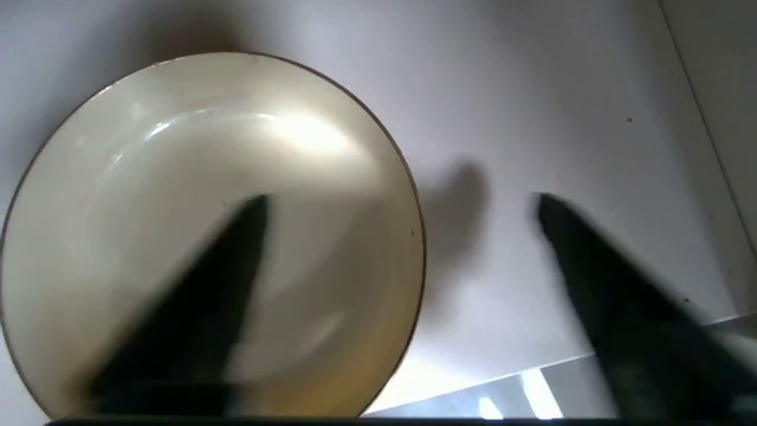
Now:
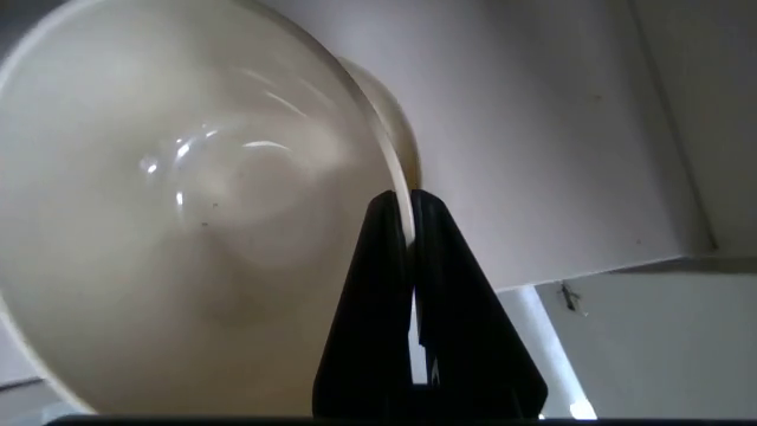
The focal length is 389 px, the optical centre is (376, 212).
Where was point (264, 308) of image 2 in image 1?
out of view
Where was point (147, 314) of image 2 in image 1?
out of view
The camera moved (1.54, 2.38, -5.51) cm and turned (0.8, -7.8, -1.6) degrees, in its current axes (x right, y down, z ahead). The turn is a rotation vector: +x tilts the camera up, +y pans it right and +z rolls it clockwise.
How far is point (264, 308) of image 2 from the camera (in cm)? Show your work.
Same point in image 1: out of view, so can't triangulate
Estimated depth ≈ 17.5 cm
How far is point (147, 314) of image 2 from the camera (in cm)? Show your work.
Same point in image 1: out of view, so can't triangulate
Estimated depth ≈ 16.3 cm
